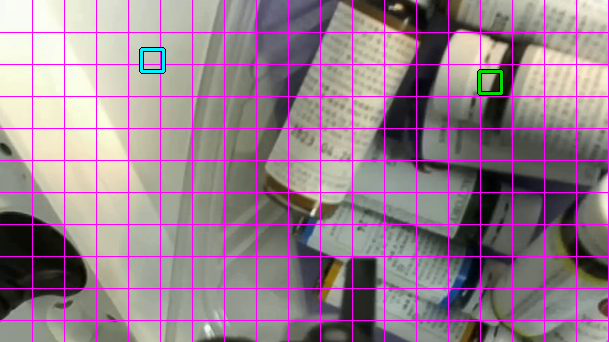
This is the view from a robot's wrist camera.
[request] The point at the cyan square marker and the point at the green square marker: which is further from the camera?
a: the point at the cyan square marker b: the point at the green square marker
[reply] a
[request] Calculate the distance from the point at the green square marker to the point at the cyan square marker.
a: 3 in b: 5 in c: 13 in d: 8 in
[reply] b
